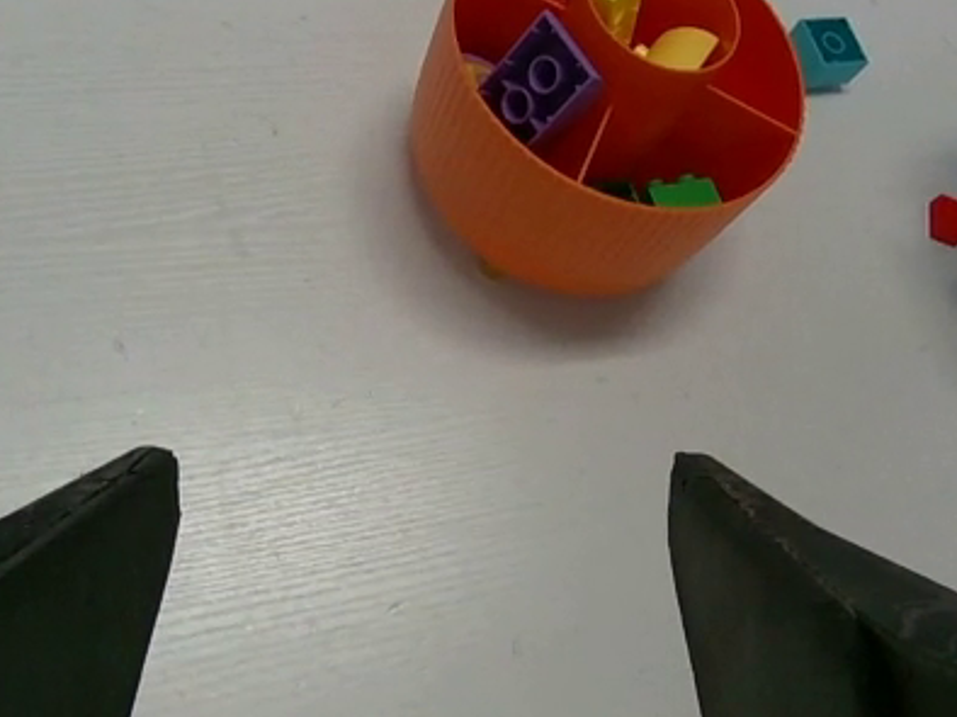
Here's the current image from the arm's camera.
distance from fingertips to the purple brick at pixel 542,71 = 234 mm
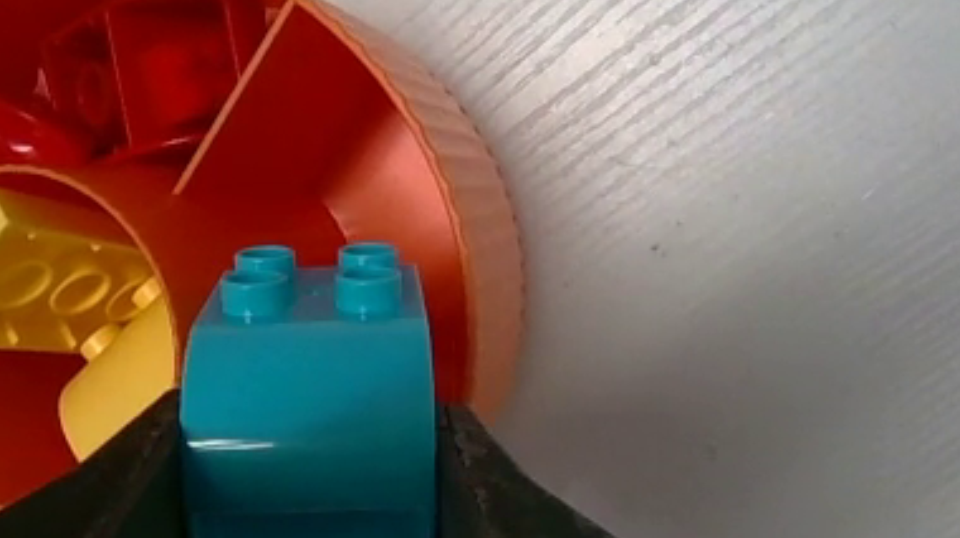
distance from fingertips to the yellow bricks = 68 mm
